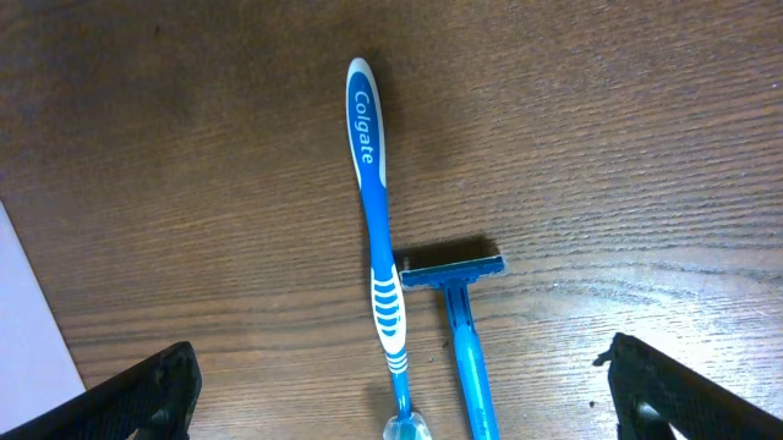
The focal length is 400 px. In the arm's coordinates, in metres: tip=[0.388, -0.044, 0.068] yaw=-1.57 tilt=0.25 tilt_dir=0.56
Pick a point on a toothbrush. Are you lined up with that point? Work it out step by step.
Toothbrush: at (373, 154)
Spot straight below the gripper: (411, 270)
Error right in the picture ≈ -0.015 m
Error up in the picture ≈ 0.046 m
Picture right, in the arm's axes = (cos(yaw), sin(yaw)) = (cos(-1.57), sin(-1.57)) = (0.001, -1.000)
Picture up, in the arm's axes = (-sin(yaw), cos(yaw)) = (1.000, 0.001)
Move = error right × picture right + error up × picture up = -0.015 × (0.001, -1.000) + 0.046 × (1.000, 0.001) = (0.046, 0.015) m
Target = tip + move = (0.388, -0.044) + (0.046, 0.015) = (0.434, -0.029) m
Distance to move = √(0.046² + 0.015²) = 0.048 m
Lined up (within 0.02 m)? 0.048 ≥ 0.02, so no
